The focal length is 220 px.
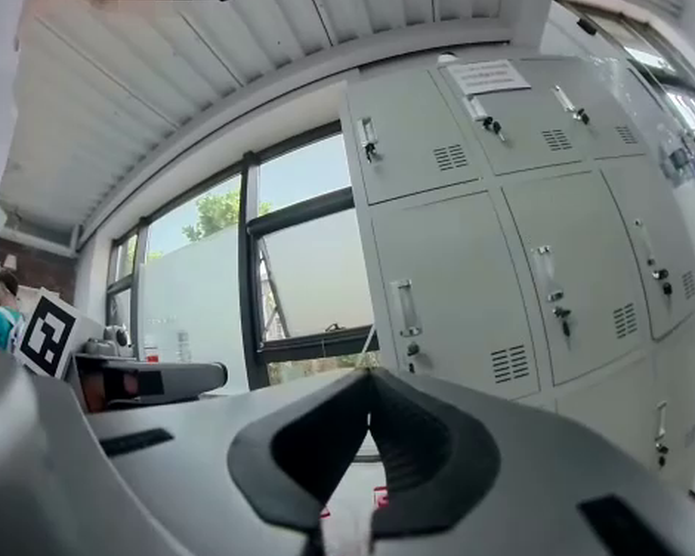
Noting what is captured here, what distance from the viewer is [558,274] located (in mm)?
324

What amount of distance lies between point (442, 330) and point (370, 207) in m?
0.293

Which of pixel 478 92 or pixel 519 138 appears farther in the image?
pixel 478 92

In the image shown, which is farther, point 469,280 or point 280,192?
point 280,192

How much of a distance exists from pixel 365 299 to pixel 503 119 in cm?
101.8

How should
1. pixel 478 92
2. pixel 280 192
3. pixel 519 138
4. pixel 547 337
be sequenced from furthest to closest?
pixel 280 192, pixel 478 92, pixel 519 138, pixel 547 337

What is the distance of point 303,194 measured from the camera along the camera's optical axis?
1.478m

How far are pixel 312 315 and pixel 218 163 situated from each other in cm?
153.8

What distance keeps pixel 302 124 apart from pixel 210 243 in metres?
1.171

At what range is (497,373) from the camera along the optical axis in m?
0.343

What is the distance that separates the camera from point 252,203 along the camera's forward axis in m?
1.536

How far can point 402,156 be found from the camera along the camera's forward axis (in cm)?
46.0

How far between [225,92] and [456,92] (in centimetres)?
175.8

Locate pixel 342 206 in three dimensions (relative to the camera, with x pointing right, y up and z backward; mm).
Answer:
(-35, 434, -1310)

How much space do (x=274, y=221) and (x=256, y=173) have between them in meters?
0.564

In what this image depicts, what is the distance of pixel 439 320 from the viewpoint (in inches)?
15.43

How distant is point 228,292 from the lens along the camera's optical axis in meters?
1.516

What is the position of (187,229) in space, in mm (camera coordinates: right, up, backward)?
(-1518, 424, -1856)

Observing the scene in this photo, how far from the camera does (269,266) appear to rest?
4.866ft

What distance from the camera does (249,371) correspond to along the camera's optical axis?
1281 mm

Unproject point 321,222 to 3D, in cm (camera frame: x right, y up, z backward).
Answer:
(-16.8, 35.1, -138.9)

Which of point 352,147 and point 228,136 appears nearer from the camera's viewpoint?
point 352,147

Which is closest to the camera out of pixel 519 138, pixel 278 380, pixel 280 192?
pixel 519 138
